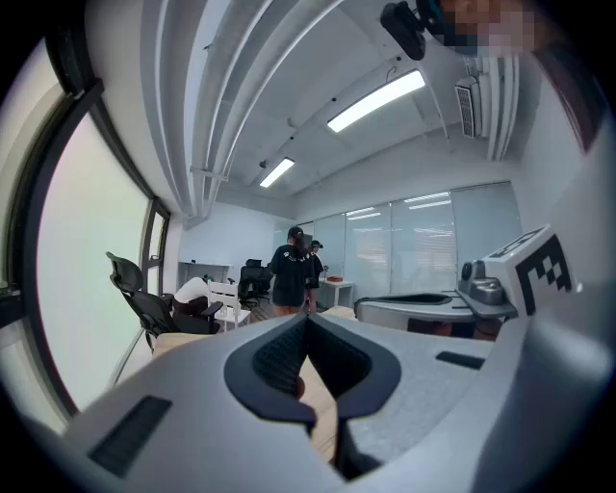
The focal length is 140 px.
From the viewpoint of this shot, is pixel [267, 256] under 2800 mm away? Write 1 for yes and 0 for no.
0

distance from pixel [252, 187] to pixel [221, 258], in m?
~2.263 m

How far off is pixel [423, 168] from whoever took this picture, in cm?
~204.5 cm

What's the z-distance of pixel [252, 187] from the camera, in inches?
~159.1 in

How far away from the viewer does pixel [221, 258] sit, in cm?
~333.4 cm

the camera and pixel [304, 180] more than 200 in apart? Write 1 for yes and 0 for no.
0

